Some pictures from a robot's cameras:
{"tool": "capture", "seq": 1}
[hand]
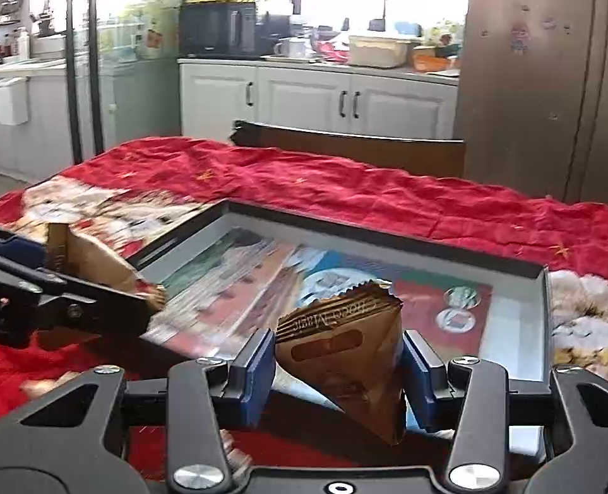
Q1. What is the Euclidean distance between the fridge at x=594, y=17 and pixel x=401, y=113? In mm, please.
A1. about 881 millimetres

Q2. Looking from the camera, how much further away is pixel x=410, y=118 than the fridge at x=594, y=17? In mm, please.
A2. about 737 millimetres

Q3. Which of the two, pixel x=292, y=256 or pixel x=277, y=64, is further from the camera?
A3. pixel x=277, y=64

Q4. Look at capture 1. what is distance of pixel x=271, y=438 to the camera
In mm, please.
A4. about 263 millimetres

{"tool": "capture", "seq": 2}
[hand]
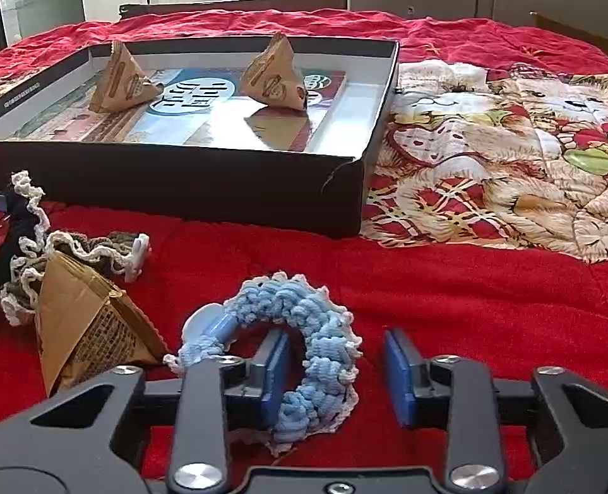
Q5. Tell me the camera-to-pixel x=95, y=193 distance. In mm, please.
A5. about 252 millimetres

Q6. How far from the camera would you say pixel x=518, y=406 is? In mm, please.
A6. about 84 millimetres

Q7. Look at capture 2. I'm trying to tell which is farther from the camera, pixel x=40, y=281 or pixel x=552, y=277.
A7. pixel x=552, y=277

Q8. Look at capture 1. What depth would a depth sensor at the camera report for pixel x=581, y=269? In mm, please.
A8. about 428 millimetres

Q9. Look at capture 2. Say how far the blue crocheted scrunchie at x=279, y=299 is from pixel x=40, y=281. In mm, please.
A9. about 87 millimetres

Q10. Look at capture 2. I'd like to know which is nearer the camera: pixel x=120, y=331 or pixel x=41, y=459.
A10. pixel x=41, y=459

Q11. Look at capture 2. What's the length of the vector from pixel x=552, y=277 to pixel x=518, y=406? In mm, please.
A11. about 130 millimetres

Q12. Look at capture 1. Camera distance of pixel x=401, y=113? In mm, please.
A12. about 1809 millimetres

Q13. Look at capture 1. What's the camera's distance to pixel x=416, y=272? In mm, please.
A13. about 415 millimetres

